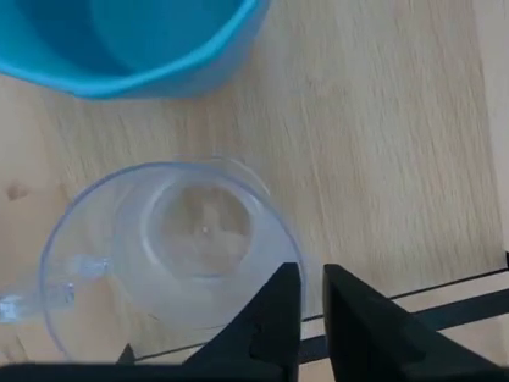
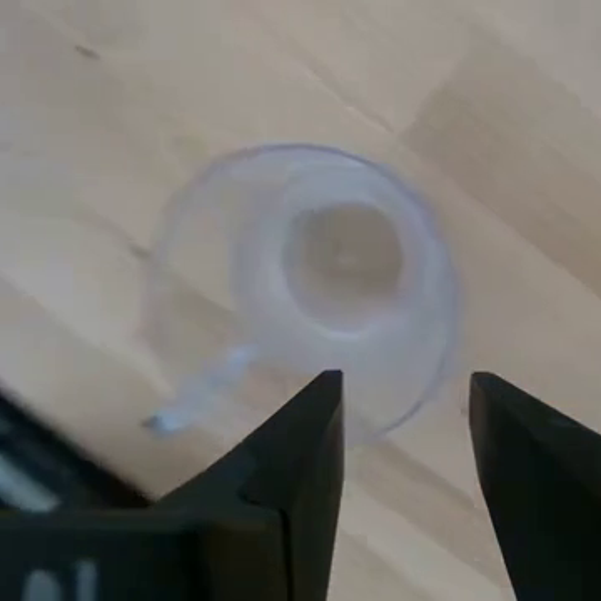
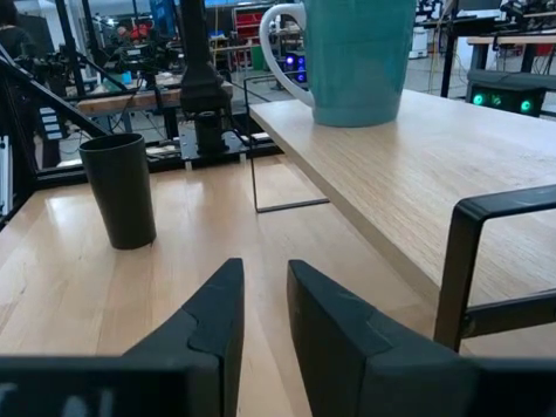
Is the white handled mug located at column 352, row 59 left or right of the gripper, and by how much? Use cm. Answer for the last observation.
8.4 cm right

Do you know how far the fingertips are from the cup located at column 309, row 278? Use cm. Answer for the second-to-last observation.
10.6 cm

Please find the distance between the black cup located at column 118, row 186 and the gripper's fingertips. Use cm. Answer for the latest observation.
37.2 cm

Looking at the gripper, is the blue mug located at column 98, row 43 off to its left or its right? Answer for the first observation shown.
left

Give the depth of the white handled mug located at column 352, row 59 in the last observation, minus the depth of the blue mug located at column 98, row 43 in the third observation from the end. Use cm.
13.9 cm

